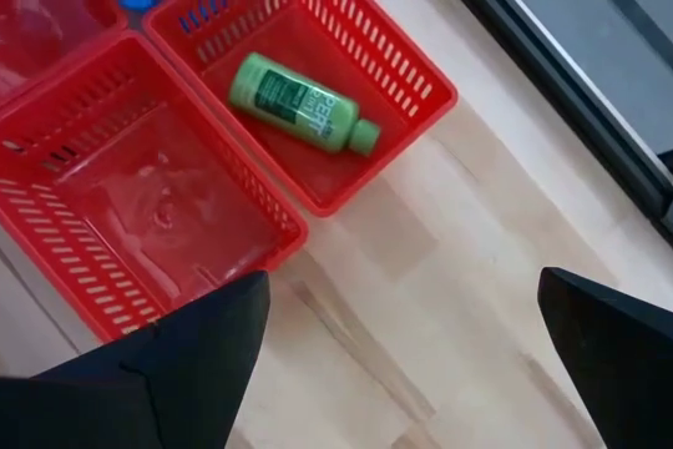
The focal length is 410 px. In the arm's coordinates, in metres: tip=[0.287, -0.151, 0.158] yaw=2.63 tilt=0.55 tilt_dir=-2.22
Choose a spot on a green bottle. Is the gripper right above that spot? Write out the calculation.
Green bottle: at (273, 92)
Going straight down, the gripper lands at: (370, 295)
Error right in the picture ≈ -0.064 m
Error up in the picture ≈ 0.124 m
Picture right, in the arm's axes = (cos(yaw), sin(yaw)) = (cos(2.63), sin(2.63)) = (-0.872, 0.490)
Picture up, in the arm's axes = (-sin(yaw), cos(yaw)) = (-0.490, -0.872)
Move = error right · picture right + error up · picture up = -0.064 · (-0.872, 0.490) + 0.124 · (-0.490, -0.872) = (-0.005, -0.139) m
Goal = tip + move = (0.287, -0.151) + (-0.005, -0.139) = (0.282, -0.290) m
Length of the move = √((-0.005)² + (-0.139)²) = 0.139 m
Lined up (within 0.02 m)? 0.139 ≥ 0.02, so no
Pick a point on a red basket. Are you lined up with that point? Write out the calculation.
Red basket: at (334, 39)
Going straight down, the gripper lands at: (370, 295)
Error right in the picture ≈ -0.027 m
Error up in the picture ≈ 0.180 m
Picture right, in the arm's axes = (cos(yaw), sin(yaw)) = (cos(2.63), sin(2.63)) = (-0.872, 0.490)
Picture up, in the arm's axes = (-sin(yaw), cos(yaw)) = (-0.490, -0.872)
Move = error right · picture right + error up · picture up = -0.027 · (-0.872, 0.490) + 0.180 · (-0.490, -0.872) = (-0.065, -0.170) m
Goal = tip + move = (0.287, -0.151) + (-0.065, -0.170) = (0.222, -0.321) m
Length of the move = √((-0.065)² + (-0.170)²) = 0.182 m
Lined up (within 0.02 m)? 0.182 ≥ 0.02, so no
